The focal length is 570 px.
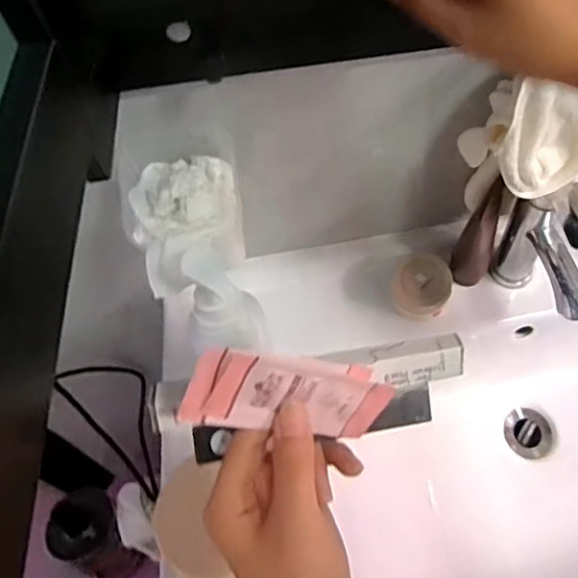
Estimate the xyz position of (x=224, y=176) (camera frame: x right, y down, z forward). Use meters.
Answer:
(-0.056, -0.103, 0.520)

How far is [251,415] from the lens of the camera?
28.8cm

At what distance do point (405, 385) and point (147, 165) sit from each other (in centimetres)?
31.6

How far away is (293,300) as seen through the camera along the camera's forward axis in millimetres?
641

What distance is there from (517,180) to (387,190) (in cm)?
16.7

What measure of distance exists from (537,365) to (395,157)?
0.353 m

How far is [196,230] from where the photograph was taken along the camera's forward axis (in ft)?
1.620

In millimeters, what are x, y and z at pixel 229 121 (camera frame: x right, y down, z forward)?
(-55, -158, 536)

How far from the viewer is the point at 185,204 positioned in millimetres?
491

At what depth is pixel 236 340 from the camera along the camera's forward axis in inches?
19.37

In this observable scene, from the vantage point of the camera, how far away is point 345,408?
296mm

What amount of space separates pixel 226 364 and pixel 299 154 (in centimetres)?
34.7

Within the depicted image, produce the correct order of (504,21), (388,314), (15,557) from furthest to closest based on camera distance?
1. (388,314)
2. (504,21)
3. (15,557)

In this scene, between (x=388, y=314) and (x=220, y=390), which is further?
(x=388, y=314)

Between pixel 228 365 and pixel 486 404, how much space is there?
22.39 inches

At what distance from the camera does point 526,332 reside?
0.663 meters

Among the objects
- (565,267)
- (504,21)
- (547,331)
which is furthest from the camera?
(547,331)

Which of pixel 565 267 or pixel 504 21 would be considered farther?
pixel 565 267

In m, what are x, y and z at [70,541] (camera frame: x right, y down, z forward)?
(-0.296, 0.342, 0.961)

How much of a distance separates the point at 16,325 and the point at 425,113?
1.421 ft

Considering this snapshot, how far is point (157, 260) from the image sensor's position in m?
0.482

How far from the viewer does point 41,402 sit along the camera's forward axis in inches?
8.85
